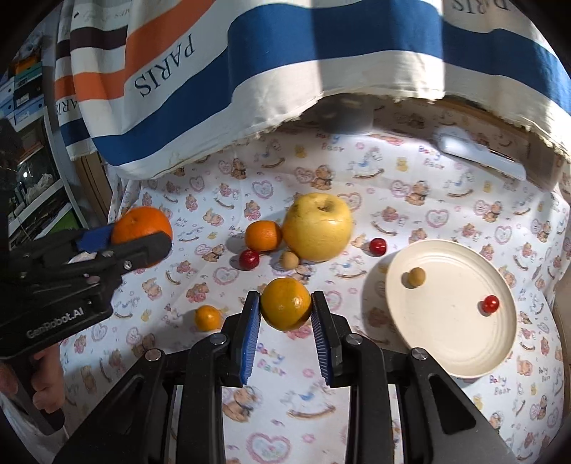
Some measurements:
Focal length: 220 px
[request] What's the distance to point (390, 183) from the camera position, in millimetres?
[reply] ~252 mm
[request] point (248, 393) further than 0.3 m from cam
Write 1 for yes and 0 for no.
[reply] 0
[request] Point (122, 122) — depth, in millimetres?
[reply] ~260 mm
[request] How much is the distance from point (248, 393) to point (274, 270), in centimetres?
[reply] ~15.6 cm
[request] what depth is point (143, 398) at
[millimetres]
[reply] ~41 mm
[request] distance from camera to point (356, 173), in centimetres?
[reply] ~26.2 cm
